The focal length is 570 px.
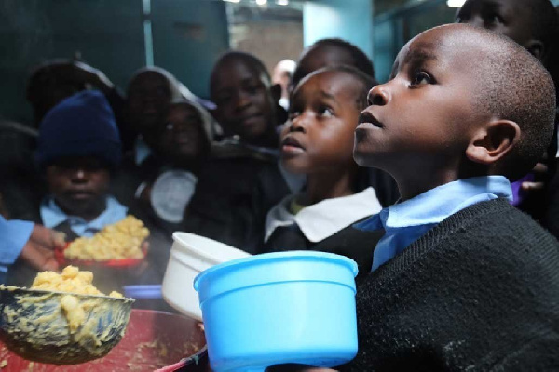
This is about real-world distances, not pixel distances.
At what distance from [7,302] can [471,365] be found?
786mm

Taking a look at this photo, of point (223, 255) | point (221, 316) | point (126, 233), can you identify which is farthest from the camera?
point (126, 233)

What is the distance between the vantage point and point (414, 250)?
100 cm

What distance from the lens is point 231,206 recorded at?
2.13 metres

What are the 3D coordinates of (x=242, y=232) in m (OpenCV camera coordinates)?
(-0.13, 0.17, 2.05)

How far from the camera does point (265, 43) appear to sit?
3518 millimetres

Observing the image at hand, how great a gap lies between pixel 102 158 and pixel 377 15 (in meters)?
1.83

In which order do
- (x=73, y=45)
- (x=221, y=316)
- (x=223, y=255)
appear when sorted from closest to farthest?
(x=221, y=316) < (x=223, y=255) < (x=73, y=45)

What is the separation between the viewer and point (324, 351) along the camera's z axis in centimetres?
84

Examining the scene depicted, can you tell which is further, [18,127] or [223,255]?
[18,127]

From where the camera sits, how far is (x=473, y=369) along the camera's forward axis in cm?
86

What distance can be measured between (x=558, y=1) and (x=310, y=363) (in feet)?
6.36

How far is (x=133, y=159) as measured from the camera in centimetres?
255

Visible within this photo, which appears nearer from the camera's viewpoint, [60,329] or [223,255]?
[60,329]

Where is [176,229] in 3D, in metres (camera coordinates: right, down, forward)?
(-0.40, 0.17, 2.22)

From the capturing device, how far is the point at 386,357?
3.11ft

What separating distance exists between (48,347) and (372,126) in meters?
0.74

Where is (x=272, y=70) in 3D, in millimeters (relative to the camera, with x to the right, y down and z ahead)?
(-46, -757, 3719)

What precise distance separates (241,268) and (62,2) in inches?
95.5

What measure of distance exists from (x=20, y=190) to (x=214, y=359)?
1.64m

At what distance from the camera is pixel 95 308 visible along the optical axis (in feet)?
3.43

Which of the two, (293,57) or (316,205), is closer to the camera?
(316,205)

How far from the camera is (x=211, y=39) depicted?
319 centimetres
